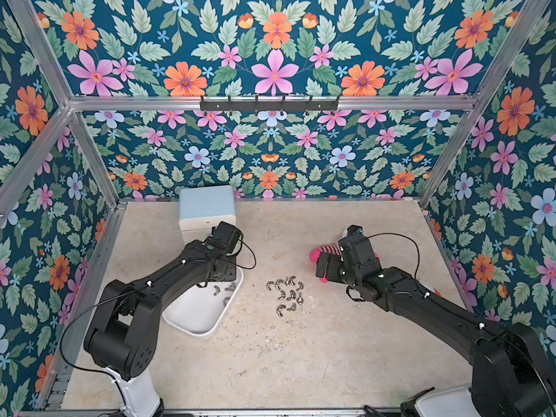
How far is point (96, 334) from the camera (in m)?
0.500
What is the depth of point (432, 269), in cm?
104.9
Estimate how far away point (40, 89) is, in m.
0.859
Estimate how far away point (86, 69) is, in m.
0.887
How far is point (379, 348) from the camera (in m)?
0.881
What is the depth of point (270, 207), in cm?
121.4
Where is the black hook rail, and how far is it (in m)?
(311, 104), 0.934 m
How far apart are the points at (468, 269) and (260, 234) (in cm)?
66.9
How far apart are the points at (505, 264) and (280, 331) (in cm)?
64.4
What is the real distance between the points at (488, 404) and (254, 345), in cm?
54.5
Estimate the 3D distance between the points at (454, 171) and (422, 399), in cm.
77.3
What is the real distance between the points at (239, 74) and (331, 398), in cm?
88.3
